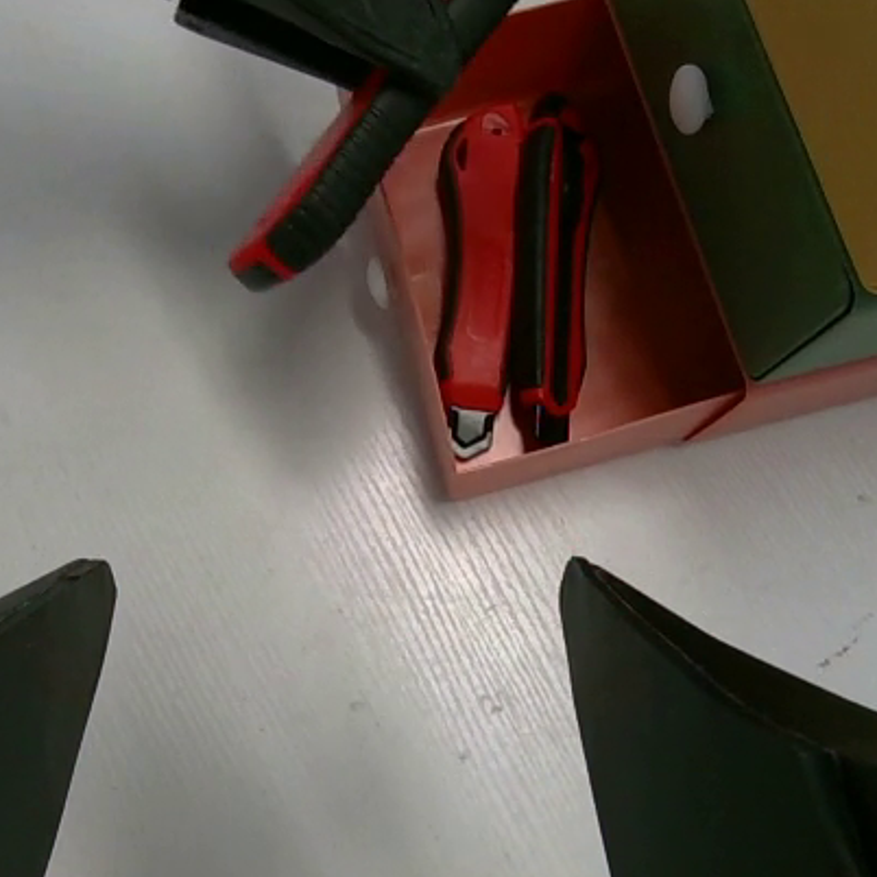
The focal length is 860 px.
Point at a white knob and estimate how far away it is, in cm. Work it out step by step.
Position in the image: (692, 105)
Opposite edges: (691, 64), (691, 134)
Apparent size = 134 - 64 = 70 px
Actual size ≈ 2.2 cm
Distance = focal length * actual size / apparent size = 860 * 2.2 / 70 = 27.0 cm
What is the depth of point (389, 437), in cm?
37.2
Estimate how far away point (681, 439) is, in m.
0.37
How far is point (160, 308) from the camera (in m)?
0.39
